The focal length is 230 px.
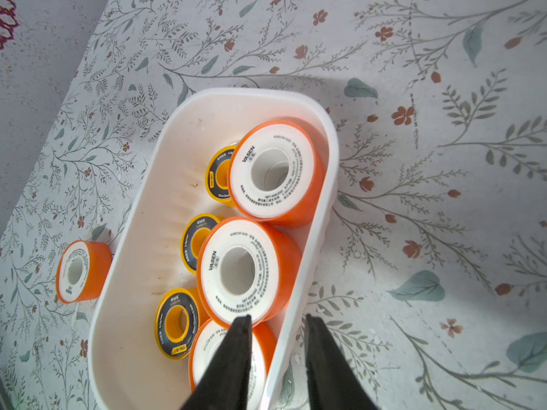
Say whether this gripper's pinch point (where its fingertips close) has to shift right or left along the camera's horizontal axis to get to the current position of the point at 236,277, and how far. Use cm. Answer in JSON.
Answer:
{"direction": "left", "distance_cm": 3.0}

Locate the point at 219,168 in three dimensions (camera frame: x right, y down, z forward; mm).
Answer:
(-54, -34, 230)

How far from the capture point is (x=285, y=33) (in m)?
0.258

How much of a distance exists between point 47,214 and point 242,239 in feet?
1.438

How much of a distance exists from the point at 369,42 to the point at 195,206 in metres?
0.228

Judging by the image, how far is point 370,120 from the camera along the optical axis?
0.198 metres

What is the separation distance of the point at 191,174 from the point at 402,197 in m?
0.193

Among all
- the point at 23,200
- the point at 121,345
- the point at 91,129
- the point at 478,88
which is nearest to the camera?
the point at 478,88

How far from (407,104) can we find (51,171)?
57.8 cm

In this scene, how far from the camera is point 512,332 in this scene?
0.137 m

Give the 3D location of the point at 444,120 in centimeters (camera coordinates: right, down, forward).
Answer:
(13.2, -6.1, 17.4)

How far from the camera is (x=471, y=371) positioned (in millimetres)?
141

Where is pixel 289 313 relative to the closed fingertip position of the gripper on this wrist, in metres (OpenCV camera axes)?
(0.007, 0.008, 0.033)

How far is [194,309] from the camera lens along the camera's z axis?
0.693 feet

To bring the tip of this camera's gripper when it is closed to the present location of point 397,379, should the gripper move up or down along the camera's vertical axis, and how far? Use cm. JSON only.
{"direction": "down", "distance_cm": 6.1}

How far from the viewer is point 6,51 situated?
0.443 m

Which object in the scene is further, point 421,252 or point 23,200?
point 23,200

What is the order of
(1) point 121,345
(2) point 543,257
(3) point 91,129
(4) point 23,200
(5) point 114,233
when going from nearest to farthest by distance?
1. (2) point 543,257
2. (1) point 121,345
3. (5) point 114,233
4. (3) point 91,129
5. (4) point 23,200

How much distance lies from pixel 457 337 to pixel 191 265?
0.212 metres

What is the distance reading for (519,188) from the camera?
14.8 cm

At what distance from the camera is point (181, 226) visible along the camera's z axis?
0.784ft

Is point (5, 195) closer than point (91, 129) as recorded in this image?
No

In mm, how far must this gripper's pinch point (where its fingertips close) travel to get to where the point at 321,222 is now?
60

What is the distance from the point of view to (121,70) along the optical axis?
15.68 inches

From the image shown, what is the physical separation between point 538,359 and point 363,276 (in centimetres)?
9.9

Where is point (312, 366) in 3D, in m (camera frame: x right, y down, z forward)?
(0.014, 0.054, 0.083)

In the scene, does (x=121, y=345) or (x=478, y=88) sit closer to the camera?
(x=478, y=88)
